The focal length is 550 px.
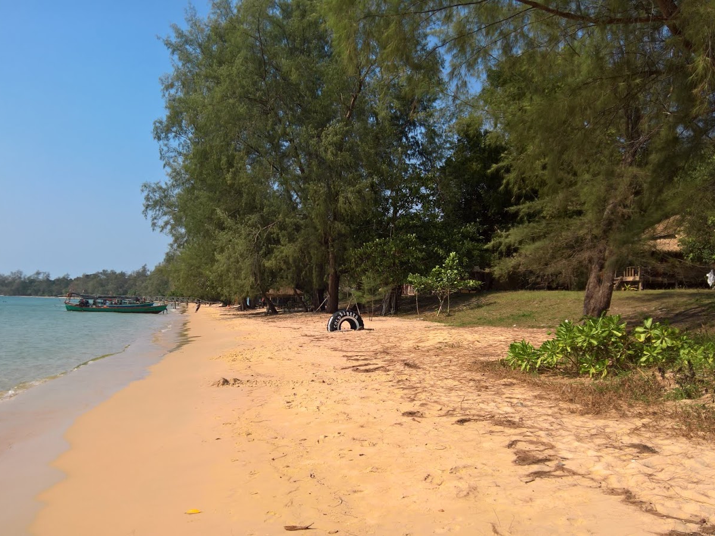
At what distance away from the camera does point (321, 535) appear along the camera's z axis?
10.4ft

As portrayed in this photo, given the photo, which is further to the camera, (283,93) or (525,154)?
(283,93)

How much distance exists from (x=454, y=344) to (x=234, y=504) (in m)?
8.38

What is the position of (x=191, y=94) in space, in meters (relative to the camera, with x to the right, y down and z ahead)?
(-7.47, -7.81, 24.55)

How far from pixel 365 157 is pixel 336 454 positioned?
19618 millimetres

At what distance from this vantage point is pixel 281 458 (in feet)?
15.2

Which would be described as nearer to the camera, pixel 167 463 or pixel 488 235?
pixel 167 463

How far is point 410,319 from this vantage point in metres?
20.5

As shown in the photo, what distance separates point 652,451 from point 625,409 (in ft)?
4.37

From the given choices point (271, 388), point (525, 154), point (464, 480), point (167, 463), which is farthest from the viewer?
point (525, 154)

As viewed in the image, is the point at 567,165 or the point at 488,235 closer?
the point at 567,165

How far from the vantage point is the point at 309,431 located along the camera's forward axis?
539cm

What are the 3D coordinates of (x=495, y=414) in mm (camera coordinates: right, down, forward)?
(1344, 1441, 5542)

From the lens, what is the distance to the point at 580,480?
3.77m

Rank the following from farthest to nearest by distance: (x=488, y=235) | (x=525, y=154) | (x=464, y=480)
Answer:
(x=488, y=235) → (x=525, y=154) → (x=464, y=480)

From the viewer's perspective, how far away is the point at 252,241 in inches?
967

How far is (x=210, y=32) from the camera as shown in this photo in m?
25.6

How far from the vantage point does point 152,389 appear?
8.82m

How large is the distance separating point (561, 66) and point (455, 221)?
673 inches

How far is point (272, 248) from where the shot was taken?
25633mm

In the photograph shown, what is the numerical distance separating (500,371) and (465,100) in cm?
558

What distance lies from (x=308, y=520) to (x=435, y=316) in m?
18.3

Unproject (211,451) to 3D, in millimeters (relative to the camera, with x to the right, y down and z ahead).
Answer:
(-1351, 1693, 5025)
